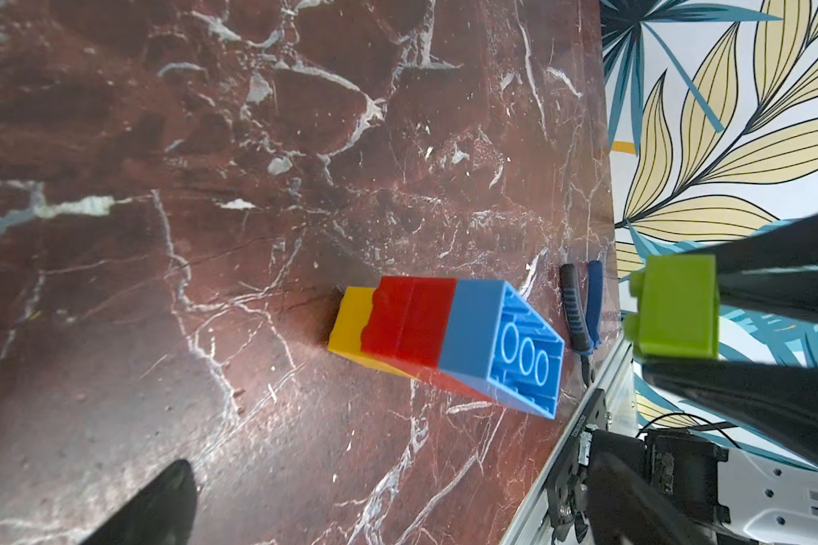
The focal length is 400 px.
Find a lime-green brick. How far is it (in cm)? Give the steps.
Location: (671, 329)
Edges: (670, 357), (673, 255)
Apparent span = √((673 − 670)² + (357 − 255)²) = 102 px
True span ≈ 3.2 cm
Depth = focal length × true span / apparent span = 400 × 3.2 / 102 = 12.5 cm
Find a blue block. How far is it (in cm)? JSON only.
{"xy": [501, 350], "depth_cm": 13.6}
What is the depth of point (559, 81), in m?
0.468
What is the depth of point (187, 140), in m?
0.154
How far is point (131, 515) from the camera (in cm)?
7.4
